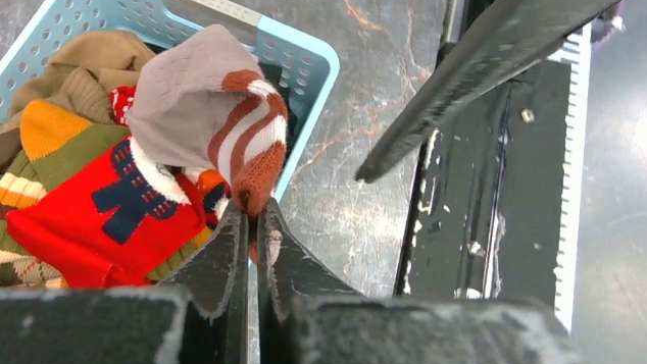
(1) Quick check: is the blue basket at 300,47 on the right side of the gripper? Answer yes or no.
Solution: Yes
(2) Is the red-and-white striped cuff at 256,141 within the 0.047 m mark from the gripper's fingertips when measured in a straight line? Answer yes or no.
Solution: Yes
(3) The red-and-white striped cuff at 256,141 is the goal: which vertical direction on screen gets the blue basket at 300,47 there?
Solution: Down
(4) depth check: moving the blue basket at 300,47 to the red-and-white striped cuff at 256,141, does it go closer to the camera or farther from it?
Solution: Closer
